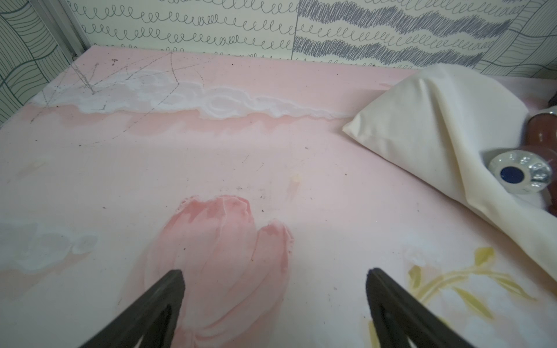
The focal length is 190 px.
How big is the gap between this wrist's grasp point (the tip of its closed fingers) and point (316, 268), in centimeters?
7.5

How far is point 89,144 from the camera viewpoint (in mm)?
211

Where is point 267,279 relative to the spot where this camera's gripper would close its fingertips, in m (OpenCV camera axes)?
(-0.006, 0.029, 0.055)

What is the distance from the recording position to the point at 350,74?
0.361 meters

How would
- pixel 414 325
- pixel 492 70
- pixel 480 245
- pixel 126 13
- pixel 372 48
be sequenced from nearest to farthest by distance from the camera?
pixel 414 325
pixel 480 245
pixel 126 13
pixel 372 48
pixel 492 70

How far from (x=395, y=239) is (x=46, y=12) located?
57.3 centimetres

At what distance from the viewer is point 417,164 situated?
0.707 feet

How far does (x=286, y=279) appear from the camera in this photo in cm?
15.1

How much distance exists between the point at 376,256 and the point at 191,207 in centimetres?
16.8

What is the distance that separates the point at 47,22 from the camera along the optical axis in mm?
316

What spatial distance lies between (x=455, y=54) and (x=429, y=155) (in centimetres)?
37.6

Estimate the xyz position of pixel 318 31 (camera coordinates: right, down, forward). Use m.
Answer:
(0.082, -0.244, 0.369)

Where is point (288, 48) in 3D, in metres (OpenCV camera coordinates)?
(0.027, -0.225, 0.388)

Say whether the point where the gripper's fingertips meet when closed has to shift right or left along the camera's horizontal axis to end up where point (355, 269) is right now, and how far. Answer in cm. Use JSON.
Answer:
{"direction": "right", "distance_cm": 6.6}

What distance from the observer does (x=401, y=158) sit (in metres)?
0.224

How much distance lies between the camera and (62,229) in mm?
158

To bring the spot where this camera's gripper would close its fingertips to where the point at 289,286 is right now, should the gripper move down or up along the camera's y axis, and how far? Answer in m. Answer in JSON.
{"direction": "down", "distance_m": 0.033}

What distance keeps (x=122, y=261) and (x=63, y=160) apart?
13.0 cm

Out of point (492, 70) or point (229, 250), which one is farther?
point (492, 70)

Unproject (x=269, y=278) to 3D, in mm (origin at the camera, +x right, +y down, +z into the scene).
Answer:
(-5, 79, 151)

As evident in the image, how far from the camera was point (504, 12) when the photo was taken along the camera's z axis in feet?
1.190

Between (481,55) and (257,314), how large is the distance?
63.3 centimetres

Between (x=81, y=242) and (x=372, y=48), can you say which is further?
(x=372, y=48)

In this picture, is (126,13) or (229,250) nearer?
(229,250)

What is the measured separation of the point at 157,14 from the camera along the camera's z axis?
0.336 m

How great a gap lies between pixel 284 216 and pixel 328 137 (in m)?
0.125

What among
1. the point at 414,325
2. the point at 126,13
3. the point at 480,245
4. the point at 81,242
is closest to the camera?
the point at 414,325
